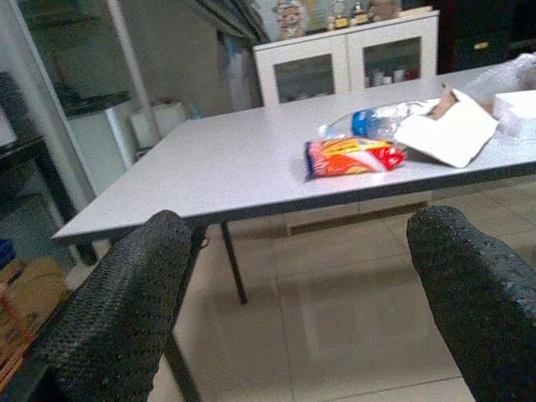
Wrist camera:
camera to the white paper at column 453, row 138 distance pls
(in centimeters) About 43.8 cm from the camera.
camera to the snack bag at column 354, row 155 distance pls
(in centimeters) About 43.7 cm from the camera.
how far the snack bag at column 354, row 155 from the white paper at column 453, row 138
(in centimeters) Around 13.0 cm, point to point.
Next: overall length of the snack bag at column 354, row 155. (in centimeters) About 12.1 cm, I think.
